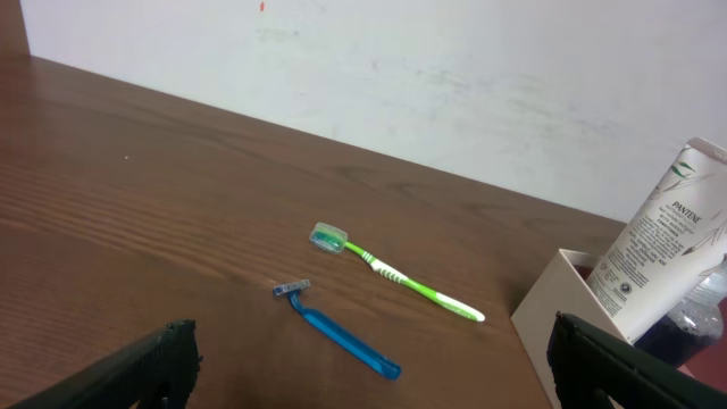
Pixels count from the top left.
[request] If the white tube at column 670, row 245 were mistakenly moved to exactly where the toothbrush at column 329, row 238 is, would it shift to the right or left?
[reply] Left
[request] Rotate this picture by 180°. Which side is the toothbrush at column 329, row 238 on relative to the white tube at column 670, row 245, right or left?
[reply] Right
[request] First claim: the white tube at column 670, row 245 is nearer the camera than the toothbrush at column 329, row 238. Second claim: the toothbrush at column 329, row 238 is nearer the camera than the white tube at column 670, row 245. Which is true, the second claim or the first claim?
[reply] The first claim
